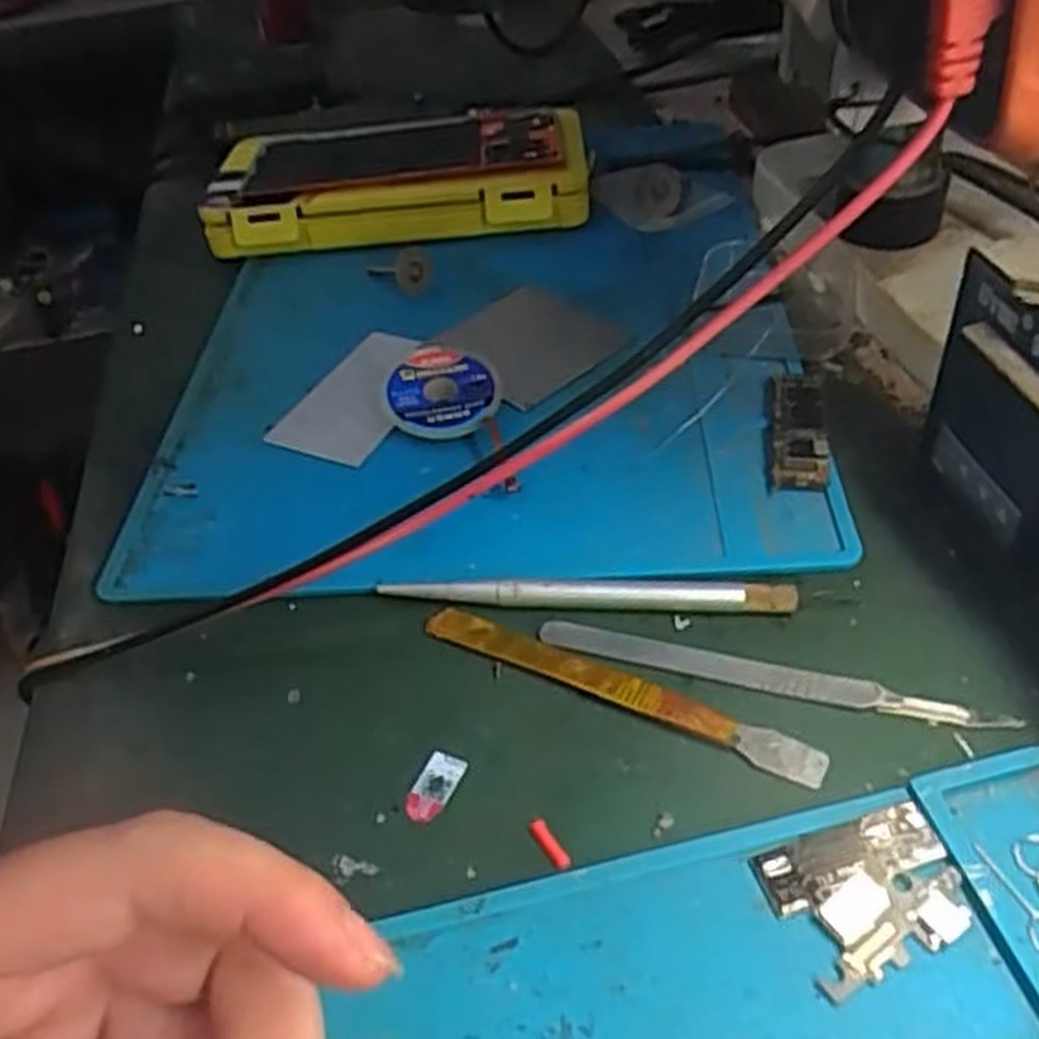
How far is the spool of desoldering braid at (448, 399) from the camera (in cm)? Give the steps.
Edge pixels: (383, 393), (500, 393)
Real size across the view ≈ 4.5 cm
Apparent size = 500 - 383 = 117 px
Focal length ≈ 960 px
Distance from the camera = focal length · real size / apparent size = 960 · 4.5 / 117 = 36.9 cm
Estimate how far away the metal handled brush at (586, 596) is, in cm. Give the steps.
Edge pixels: (376, 593), (799, 593)
Real size across the view ≈ 13.0 cm
Apparent size = 799 - 376 = 423 px
Distance from the camera = focal length · real size / apparent size = 960 · 13.0 / 423 = 29.5 cm
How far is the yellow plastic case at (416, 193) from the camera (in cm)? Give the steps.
Edge pixels: (199, 203), (589, 166)
Real size across the view ≈ 20.4 cm
Apparent size = √((589 - 199)² + (203 - 166)²) = 392 px
Distance from the camera = focal length · real size / apparent size = 960 · 20.4 / 392 = 50.0 cm
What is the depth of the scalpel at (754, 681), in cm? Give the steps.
Edge pixels: (537, 631), (1022, 727)
Real size across the view ≈ 14.0 cm
Apparent size = √((1022 - 537)² + (727 - 631)²) = 494 px
Distance from the camera = focal length · real size / apparent size = 960 · 14.0 / 494 = 27.2 cm
